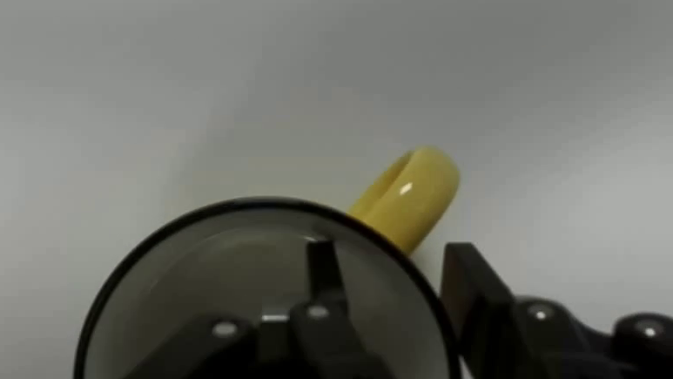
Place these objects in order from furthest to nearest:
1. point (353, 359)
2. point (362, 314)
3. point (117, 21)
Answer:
point (117, 21) → point (362, 314) → point (353, 359)

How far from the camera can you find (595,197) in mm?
233

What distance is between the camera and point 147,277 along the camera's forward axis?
6.58 inches

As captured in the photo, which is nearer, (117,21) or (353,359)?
(353,359)

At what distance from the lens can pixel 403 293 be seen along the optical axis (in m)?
0.17

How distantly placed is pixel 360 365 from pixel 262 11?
0.16m

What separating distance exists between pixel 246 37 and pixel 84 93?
2.44 inches

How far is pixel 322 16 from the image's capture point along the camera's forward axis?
0.750 ft

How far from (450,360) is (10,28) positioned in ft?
0.62

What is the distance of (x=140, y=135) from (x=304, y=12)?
0.07 m

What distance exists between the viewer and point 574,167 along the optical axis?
233 mm

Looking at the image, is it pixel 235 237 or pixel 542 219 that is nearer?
pixel 235 237

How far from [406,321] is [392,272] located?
0.52 inches

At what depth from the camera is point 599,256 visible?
23.4cm

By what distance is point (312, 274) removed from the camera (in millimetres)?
146

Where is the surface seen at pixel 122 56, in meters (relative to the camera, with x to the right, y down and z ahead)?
(-0.077, -0.048, 0.226)

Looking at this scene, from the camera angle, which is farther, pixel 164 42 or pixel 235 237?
pixel 164 42

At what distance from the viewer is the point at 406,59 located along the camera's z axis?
230 millimetres

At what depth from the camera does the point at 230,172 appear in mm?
228

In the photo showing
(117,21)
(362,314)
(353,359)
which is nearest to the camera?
(353,359)

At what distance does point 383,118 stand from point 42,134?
12.3 centimetres

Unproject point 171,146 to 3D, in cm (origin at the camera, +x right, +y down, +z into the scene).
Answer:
(-5.9, -1.5, 22.7)

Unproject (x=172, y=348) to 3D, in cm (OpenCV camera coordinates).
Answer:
(-2.9, 2.8, 11.1)
